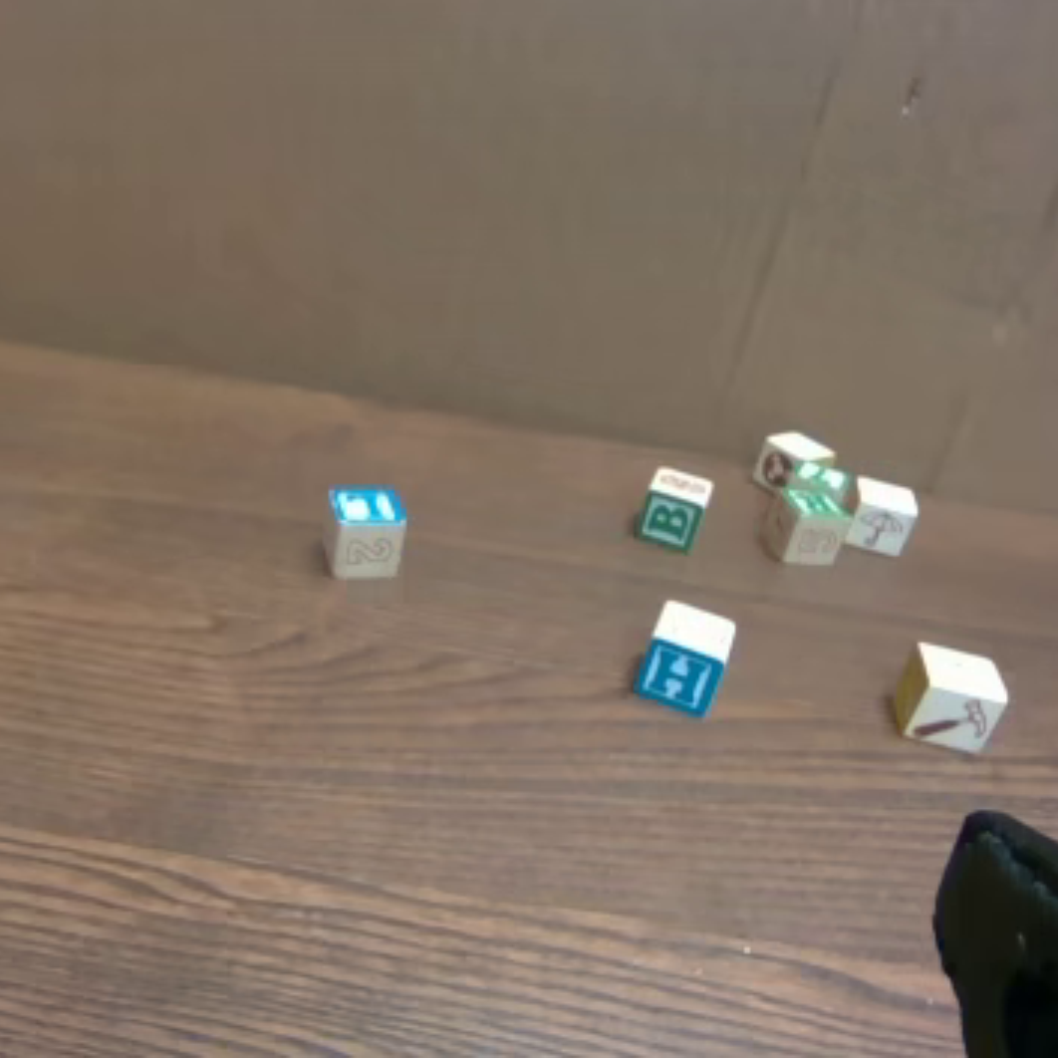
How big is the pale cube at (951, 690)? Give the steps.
True size ≈ 4.0 cm
Endpoints: (938, 742), (961, 652)
Size in pixels = √((961 - 938)² + (742 - 652)²) = 93 px
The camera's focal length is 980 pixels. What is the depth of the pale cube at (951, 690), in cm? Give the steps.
Distance = focal length · true size / size in pixels = 980 · 4.0 / 93 = 42.2 cm
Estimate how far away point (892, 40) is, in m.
0.502
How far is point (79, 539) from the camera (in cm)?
43.8
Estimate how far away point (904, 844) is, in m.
0.341
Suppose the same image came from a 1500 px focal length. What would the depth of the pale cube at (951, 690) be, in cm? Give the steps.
Distance = focal length · true size / size in pixels = 1500 · 4.0 / 93 = 64.5 cm
